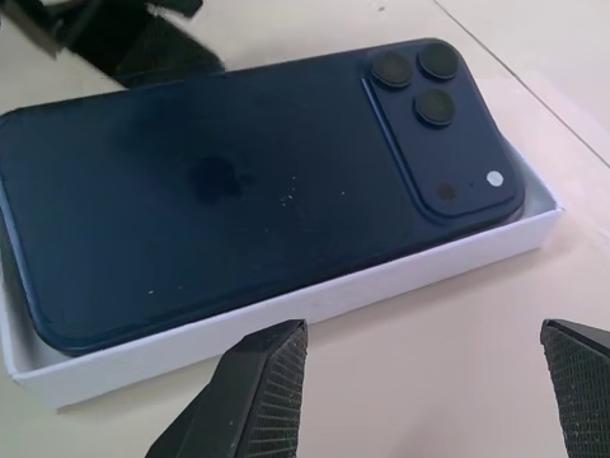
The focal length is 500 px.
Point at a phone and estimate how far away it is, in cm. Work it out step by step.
Position in the image: (397, 169)
Edge pixels: (11, 244), (483, 102)
Span in the image = sqrt((483 - 11)^2 + (244 - 102)^2) = 493 px
Real span ≈ 16.1 cm
Distance = focal length * real span / span in the image = 500 * 16.1 / 493 = 16.3 cm
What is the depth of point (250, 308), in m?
0.143
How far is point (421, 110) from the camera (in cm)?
17.8
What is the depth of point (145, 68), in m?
0.184
